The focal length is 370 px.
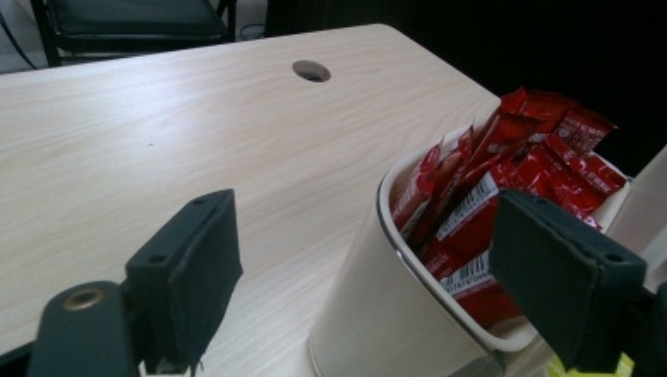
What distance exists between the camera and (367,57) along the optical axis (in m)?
0.532

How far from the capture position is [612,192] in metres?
0.192

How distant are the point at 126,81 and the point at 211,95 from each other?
3.12 inches

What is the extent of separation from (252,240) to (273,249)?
1.6 cm

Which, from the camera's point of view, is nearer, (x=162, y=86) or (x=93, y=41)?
(x=162, y=86)

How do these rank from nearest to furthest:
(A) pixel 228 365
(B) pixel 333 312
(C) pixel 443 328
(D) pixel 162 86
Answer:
(C) pixel 443 328
(B) pixel 333 312
(A) pixel 228 365
(D) pixel 162 86

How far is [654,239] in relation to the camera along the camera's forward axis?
0.096 metres

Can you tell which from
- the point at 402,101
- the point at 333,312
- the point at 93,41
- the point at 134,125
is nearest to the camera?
the point at 333,312

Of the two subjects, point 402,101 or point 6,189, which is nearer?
point 6,189

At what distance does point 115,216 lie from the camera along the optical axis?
253 millimetres

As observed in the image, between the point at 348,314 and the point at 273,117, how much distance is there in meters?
0.253

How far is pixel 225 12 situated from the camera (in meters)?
1.023

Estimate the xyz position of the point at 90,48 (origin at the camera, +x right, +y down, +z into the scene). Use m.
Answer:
(-0.548, -0.315, 0.825)

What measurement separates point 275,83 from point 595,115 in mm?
313

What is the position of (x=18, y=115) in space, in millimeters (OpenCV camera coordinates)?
(-249, -57, 288)

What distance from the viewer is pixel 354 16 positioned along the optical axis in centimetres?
124.1

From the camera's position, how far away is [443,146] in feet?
0.453

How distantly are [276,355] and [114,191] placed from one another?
0.165 m

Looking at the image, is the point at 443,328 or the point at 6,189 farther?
the point at 6,189

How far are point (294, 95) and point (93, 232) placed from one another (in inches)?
9.62

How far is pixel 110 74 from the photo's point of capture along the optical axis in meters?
0.351

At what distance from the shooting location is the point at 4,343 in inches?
7.39

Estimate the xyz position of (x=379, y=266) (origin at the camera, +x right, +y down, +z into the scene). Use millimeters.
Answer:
(17, 29, 136)
